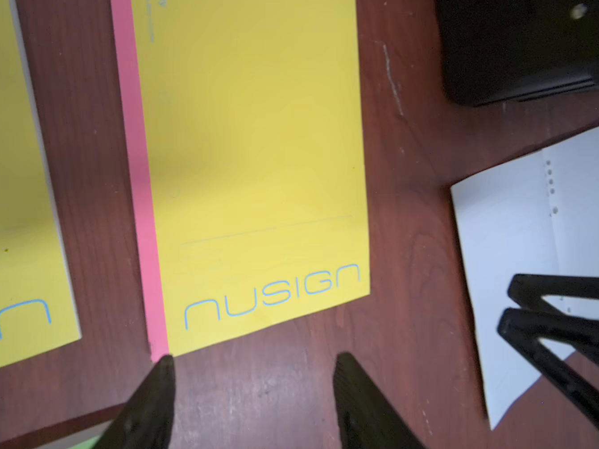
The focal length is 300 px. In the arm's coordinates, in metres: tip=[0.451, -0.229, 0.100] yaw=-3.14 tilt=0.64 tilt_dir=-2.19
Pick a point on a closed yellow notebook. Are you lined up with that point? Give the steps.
Closed yellow notebook: at (255, 126)
Where the gripper would land, going straight down: (203, 288)
Offset right in the image ≈ 0.031 m
Offset up in the image ≈ 0.090 m
Image right, in the arm's axes = (cos(yaw), sin(yaw)) = (cos(-3.14), sin(-3.14)) = (-1.000, -0.002)
Image up, in the arm's axes = (-sin(yaw), cos(yaw)) = (0.002, -1.000)
Move = offset right × image right + offset up × image up = 0.031 × (-1.000, -0.002) + 0.090 × (0.002, -1.000) = (-0.031, -0.090) m
Target = tip + move = (0.451, -0.229) + (-0.031, -0.090) = (0.420, -0.319) m
Length of the move = √((-0.031)² + (-0.090)²) = 0.095 m
Lined up (within 0.02 m)? 0.095 ≥ 0.02, so no
